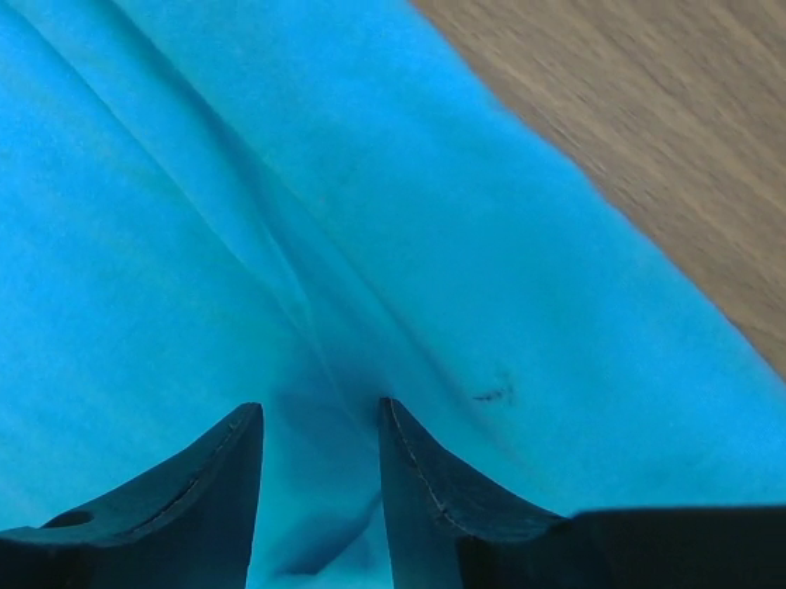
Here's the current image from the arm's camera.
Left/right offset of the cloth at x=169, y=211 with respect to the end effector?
Around 3.8 centimetres left.

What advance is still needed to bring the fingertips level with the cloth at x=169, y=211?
3.5 centimetres from the fingertips.

